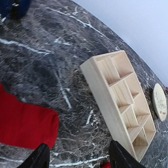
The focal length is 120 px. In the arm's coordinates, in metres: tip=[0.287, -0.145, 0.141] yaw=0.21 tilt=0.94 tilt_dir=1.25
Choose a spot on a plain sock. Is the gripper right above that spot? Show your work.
Plain sock: pixel (10, 120)
Where the gripper would land: (37, 135)
Gap right in the picture ~ -0.049 m
Gap up in the picture ~ 0.022 m
Picture right, in the arm's axes = (cos(yaw), sin(yaw)) = (cos(0.21), sin(0.21)) = (0.978, 0.208)
Picture up, in the arm's axes = (-sin(yaw), cos(yaw)) = (-0.208, 0.978)
Move = gap right * picture right + gap up * picture up = -0.049 * (0.978, 0.208) + 0.022 * (-0.208, 0.978) = (-0.052, 0.011) m
New position = tip + move = (0.287, -0.145) + (-0.052, 0.011) = (0.235, -0.134) m
Distance to move = sqrt((-0.052)**2 + 0.011**2) = 0.053 m
Lined up (within 0.02 m)? 0.053 >= 0.02, so no
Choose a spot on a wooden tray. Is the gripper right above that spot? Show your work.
Wooden tray: pixel (125, 105)
Where the gripper would land: (37, 135)
Gap right in the picture ~ 0.238 m
Gap up in the picture ~ 0.070 m
Picture right, in the arm's axes = (cos(yaw), sin(yaw)) = (cos(0.21), sin(0.21)) = (0.978, 0.208)
Picture up, in the arm's axes = (-sin(yaw), cos(yaw)) = (-0.208, 0.978)
Move = gap right * picture right + gap up * picture up = 0.238 * (0.978, 0.208) + 0.070 * (-0.208, 0.978) = (0.218, 0.118) m
New position = tip + move = (0.287, -0.145) + (0.218, 0.118) = (0.505, -0.027) m
Distance to move = sqrt(0.218**2 + 0.118**2) = 0.248 m
Lined up (within 0.02 m)? 0.248 >= 0.02, so no
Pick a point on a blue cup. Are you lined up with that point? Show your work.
Blue cup: pixel (13, 5)
Where the gripper would land: (37, 135)
Gap right in the picture ~ -0.094 m
Gap up in the picture ~ 0.220 m
Picture right, in the arm's axes = (cos(yaw), sin(yaw)) = (cos(0.21), sin(0.21)) = (0.978, 0.208)
Picture up, in the arm's axes = (-sin(yaw), cos(yaw)) = (-0.208, 0.978)
Move = gap right * picture right + gap up * picture up = -0.094 * (0.978, 0.208) + 0.220 * (-0.208, 0.978) = (-0.138, 0.196) m
New position = tip + move = (0.287, -0.145) + (-0.138, 0.196) = (0.149, 0.051) m
Distance to move = sqrt((-0.138)**2 + 0.196**2) = 0.240 m
Lined up (within 0.02 m)? 0.240 >= 0.02, so no
